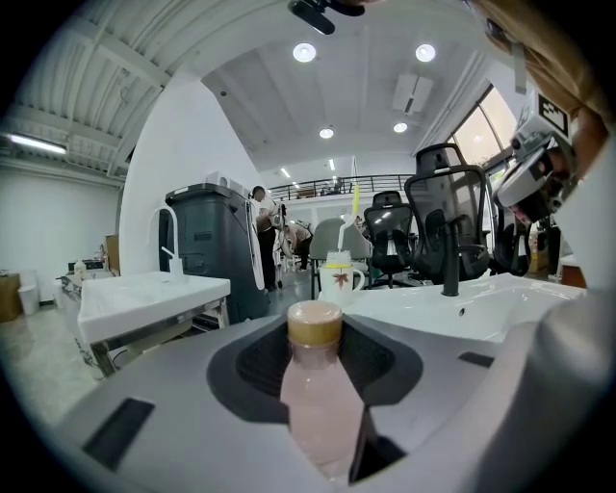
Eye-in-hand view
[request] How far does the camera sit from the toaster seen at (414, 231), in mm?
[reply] can't see any toaster
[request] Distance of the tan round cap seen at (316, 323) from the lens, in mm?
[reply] 86 millimeters
